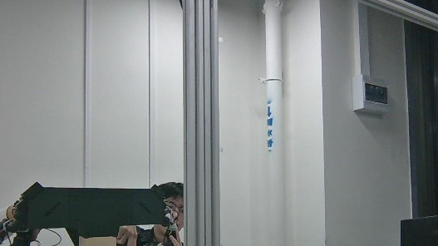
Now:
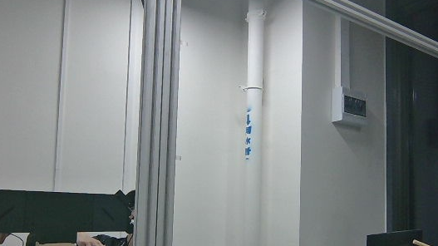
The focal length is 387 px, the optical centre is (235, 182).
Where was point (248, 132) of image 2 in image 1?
[269, 124]
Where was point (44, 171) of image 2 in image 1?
[74, 169]
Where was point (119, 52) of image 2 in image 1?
[140, 51]
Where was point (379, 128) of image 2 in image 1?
[401, 114]
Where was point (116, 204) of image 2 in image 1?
[153, 198]
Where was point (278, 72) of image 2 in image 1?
[298, 63]
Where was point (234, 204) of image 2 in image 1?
[258, 196]
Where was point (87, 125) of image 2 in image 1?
[113, 124]
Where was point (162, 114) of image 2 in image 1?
[205, 109]
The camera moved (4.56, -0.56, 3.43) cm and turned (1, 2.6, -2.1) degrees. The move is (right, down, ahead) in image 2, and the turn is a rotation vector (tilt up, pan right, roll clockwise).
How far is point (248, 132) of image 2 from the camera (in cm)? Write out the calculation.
Same point in image 1: (269, 124)
Lens distortion: small
With the camera's turn undone = (269, 124) rotated by (-1, -2.6, 2.1) degrees = (253, 132)
Disparity in x = 253 - 248 = 5 px, too small to triangulate
Estimated depth ~ 283.9 cm
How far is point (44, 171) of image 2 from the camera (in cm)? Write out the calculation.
Same point in image 1: (74, 169)
Lens distortion: small
With the camera's turn undone = (74, 169) rotated by (-1, -2.6, 2.1) degrees = (54, 169)
Disparity in x = 54 - 44 = 10 px
Pixels from centre = 54 - 235 = -181 px
Depth = (focal length * move right - pixels from centre * move ahead) / disparity = (387 * 4.56 - (-181) * 3.43) / 10 = (1764.72 - (-620.83)) / 10 = 2385.55 / 10 = 238.6 cm
